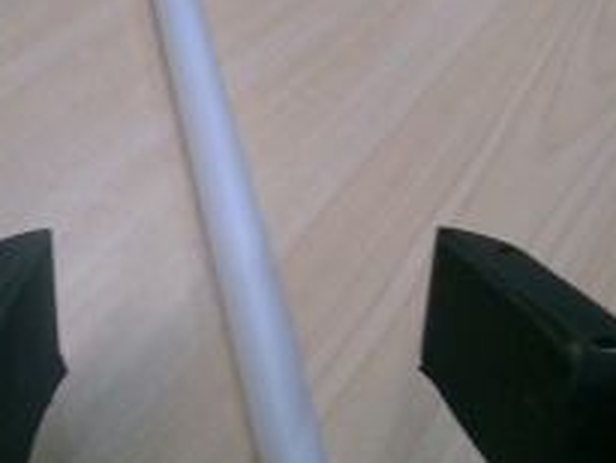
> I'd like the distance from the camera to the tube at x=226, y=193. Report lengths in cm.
15.2 cm
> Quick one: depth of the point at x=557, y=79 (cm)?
21.9 cm
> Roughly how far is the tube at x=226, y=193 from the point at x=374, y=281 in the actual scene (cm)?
4.0 cm
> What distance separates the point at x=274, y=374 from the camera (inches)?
5.3 in
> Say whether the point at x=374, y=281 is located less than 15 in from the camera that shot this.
yep
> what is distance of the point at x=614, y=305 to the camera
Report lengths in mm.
180 mm
